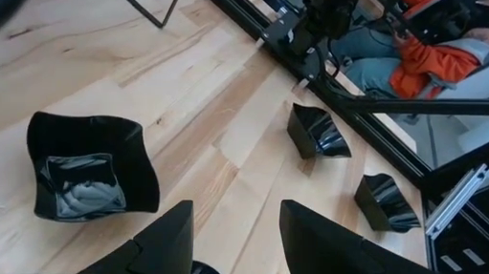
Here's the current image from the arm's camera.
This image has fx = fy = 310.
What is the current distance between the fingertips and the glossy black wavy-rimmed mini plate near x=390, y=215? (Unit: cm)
Roughly 40.5 centimeters.
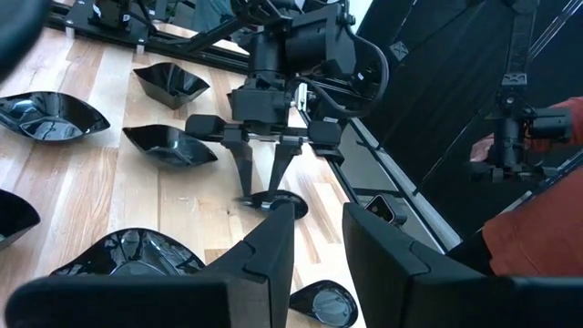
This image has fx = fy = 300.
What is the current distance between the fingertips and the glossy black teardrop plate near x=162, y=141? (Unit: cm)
Roughly 30.5 centimeters.
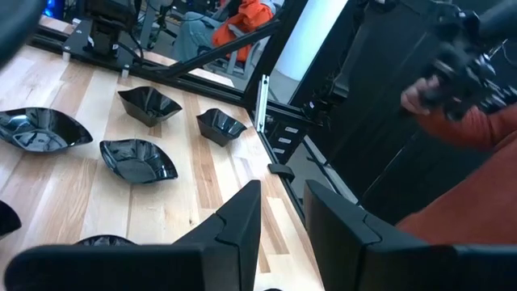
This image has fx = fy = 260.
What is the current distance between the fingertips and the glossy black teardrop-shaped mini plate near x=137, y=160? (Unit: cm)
Roughly 31.3 centimeters.
